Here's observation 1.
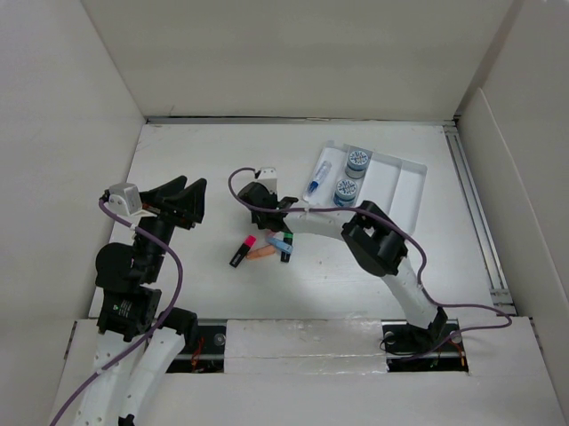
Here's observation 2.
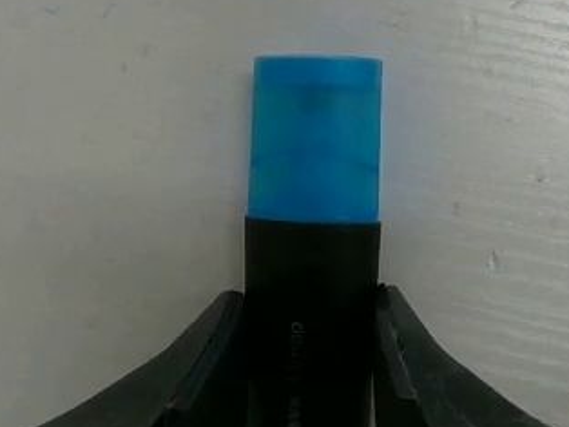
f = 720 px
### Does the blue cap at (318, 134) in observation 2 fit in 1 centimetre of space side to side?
no

